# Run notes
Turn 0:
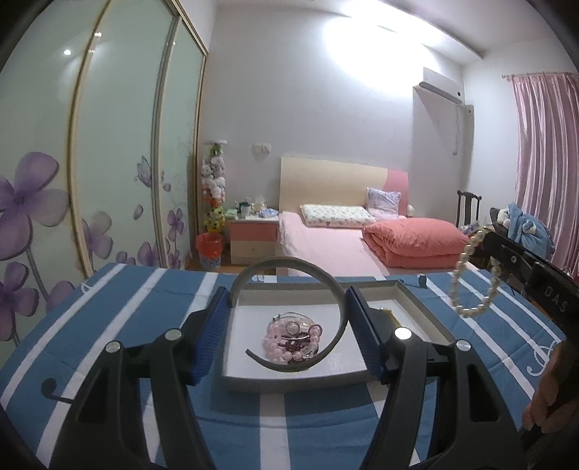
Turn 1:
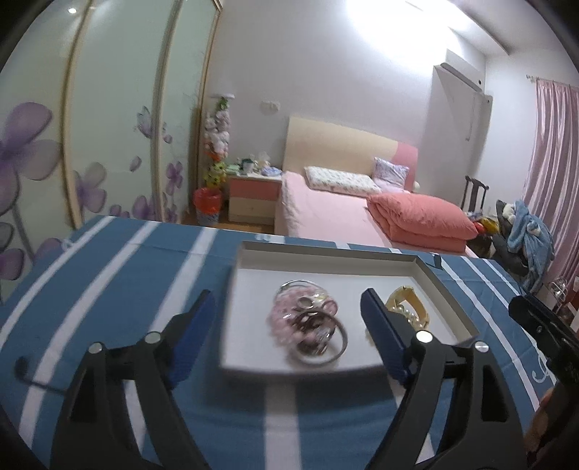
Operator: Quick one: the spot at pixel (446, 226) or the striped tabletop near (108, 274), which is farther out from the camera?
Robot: spot at pixel (446, 226)
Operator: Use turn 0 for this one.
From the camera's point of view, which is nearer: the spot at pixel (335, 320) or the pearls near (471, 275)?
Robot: spot at pixel (335, 320)
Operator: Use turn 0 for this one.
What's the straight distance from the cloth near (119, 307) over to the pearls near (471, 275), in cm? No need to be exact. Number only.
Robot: 90
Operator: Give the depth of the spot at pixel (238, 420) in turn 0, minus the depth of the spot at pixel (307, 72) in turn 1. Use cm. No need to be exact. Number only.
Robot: -155
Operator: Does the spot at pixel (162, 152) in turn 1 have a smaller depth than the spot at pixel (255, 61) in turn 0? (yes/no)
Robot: yes
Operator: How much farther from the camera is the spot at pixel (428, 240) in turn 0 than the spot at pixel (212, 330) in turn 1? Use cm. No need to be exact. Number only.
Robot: 95
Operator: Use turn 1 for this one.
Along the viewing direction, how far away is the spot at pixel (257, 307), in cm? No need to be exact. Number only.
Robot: 26
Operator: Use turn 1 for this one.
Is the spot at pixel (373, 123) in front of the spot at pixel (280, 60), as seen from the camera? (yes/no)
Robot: no
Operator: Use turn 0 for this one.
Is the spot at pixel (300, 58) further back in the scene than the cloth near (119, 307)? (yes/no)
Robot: yes
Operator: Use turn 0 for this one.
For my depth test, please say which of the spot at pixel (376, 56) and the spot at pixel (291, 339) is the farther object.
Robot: spot at pixel (376, 56)
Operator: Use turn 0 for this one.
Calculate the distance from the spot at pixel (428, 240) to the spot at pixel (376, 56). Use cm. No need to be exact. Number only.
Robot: 229
